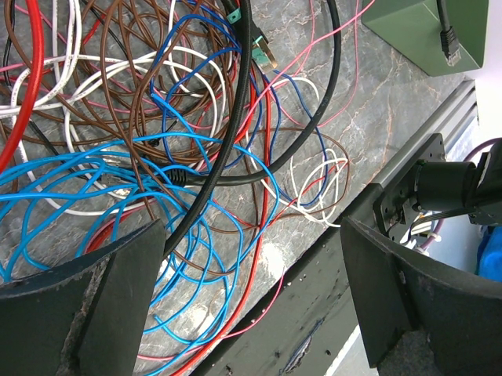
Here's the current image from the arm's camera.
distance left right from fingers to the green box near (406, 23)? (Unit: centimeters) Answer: 15.5 centimeters to the right, more or less.
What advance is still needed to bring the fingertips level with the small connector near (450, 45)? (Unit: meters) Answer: About 0.241 meters along the axis.
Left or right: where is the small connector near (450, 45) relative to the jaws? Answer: Right, no doubt.
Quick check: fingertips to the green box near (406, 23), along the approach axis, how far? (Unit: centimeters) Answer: 24.4 centimeters from the fingertips.
